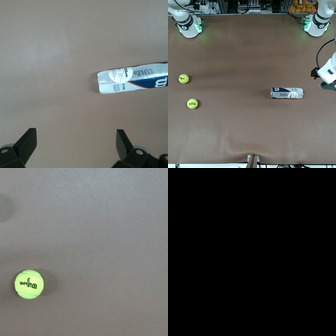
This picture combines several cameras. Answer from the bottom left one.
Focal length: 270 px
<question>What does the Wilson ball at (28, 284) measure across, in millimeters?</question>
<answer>roughly 69 millimeters</answer>
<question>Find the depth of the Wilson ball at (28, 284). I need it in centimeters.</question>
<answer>The Wilson ball at (28, 284) sits about 61.9 centimeters away.</answer>
